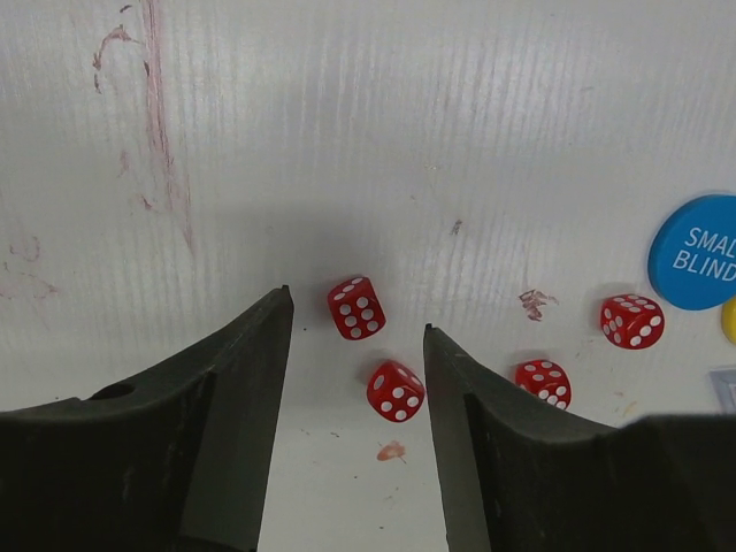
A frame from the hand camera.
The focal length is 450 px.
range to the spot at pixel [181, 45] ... 14.0 centimeters
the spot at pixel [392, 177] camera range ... 16.3 centimeters
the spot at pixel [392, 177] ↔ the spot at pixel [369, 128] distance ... 1.9 centimeters
